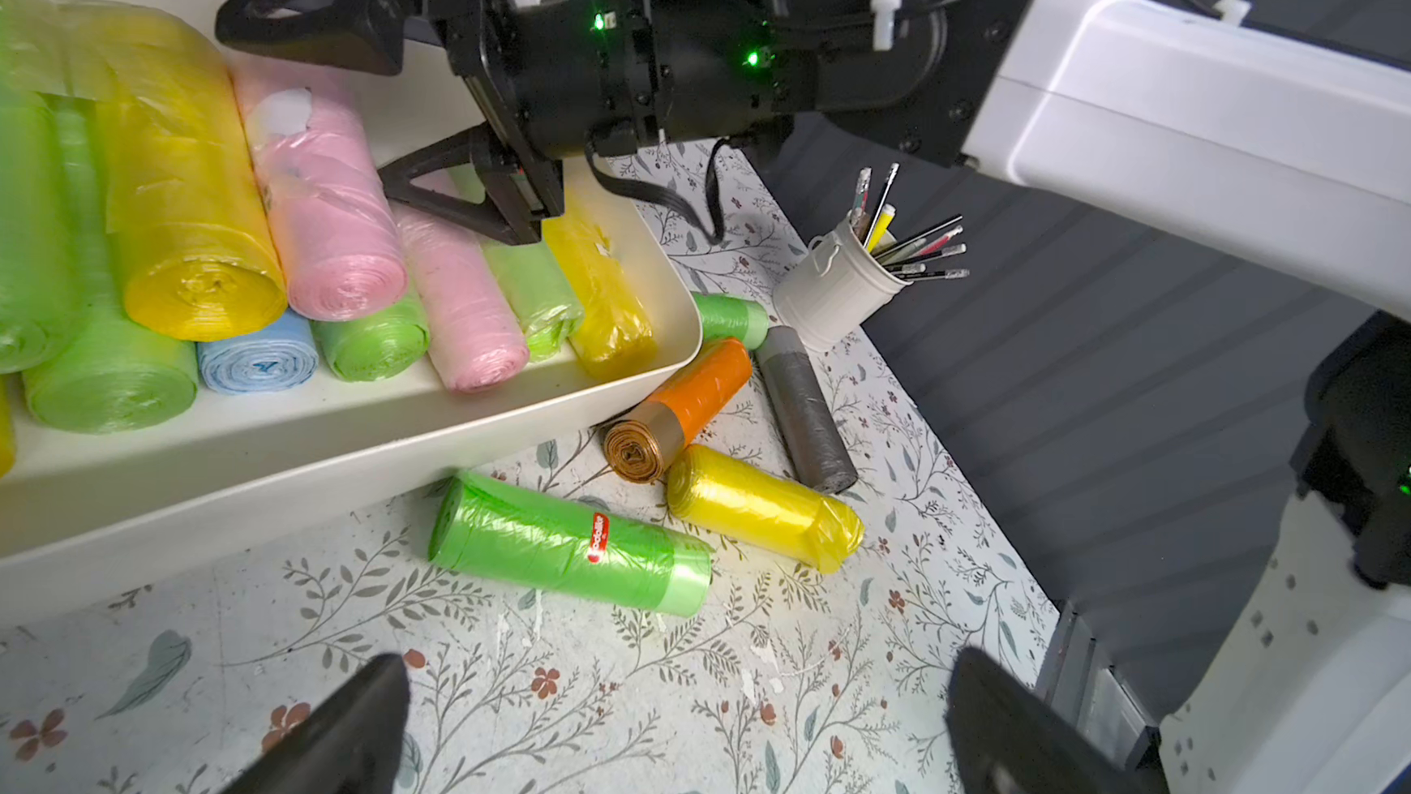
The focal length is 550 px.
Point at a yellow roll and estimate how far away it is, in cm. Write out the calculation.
Position in the image: (201, 276)
Edge pixels: (141, 8), (214, 340)
Span in pixels = sqrt((214 - 141)^2 + (340 - 8)^2) = 340 px
True span ≈ 13.5 cm
Depth = focal length * true span / span in pixels = 550 * 13.5 / 340 = 21.8 cm
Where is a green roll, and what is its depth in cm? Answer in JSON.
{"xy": [509, 534], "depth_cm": 25.7}
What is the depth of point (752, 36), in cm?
19.5
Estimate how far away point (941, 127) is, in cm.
18.4
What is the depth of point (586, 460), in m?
0.353
